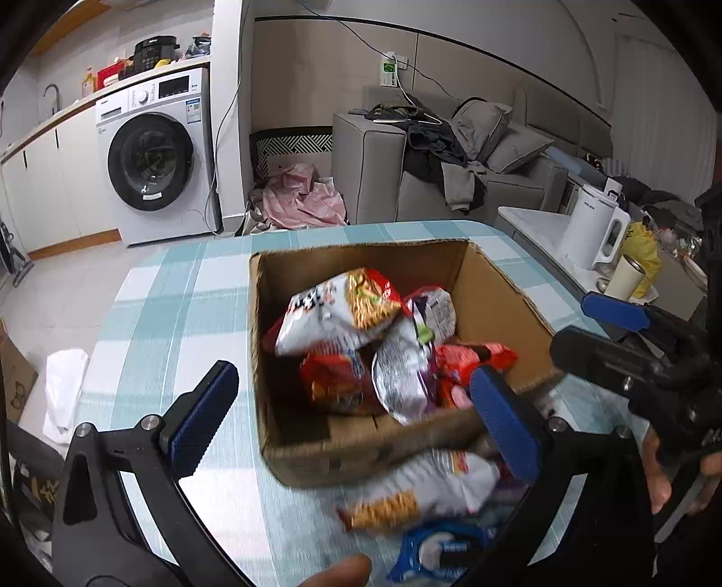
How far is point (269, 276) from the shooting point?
0.281m

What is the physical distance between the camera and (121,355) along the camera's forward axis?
0.940ft

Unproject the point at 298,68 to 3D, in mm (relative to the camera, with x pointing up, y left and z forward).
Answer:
(1739, 448, 1750)

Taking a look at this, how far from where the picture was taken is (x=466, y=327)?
329 millimetres

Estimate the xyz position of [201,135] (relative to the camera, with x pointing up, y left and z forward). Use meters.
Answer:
(0.888, 0.920, 1.328)

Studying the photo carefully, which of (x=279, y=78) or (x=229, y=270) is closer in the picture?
(x=229, y=270)

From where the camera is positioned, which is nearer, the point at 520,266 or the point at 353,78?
the point at 520,266

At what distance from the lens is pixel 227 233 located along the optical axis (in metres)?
1.777

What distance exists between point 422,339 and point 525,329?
0.371 ft

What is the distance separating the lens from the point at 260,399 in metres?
0.156

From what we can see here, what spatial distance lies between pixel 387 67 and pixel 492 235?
87.78 inches

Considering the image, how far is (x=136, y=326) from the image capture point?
13.13 inches

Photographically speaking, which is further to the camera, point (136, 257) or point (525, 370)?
point (136, 257)

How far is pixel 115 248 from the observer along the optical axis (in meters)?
1.590

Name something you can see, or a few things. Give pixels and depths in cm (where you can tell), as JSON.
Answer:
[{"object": "table", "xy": [180, 289], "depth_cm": 41.2}, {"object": "white kettle", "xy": [591, 225]}, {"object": "snack packets", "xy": [356, 334], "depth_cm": 23.7}, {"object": "open cardboard box", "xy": [496, 289], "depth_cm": 27.7}]

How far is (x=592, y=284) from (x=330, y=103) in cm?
226.2

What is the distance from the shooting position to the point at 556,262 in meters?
0.880

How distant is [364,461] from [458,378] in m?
0.125
